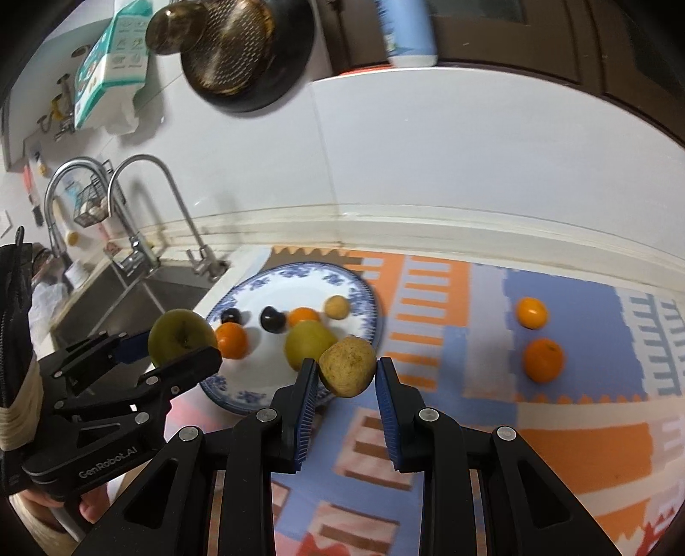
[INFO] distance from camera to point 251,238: 18 inches.
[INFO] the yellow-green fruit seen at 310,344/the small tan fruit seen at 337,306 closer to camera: The yellow-green fruit.
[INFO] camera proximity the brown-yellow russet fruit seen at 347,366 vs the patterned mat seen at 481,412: The brown-yellow russet fruit.
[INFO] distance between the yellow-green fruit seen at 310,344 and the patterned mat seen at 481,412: 6 inches.
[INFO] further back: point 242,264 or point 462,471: Point 242,264.
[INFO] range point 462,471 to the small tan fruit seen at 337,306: 9 inches.
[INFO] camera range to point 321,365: 5 inches.
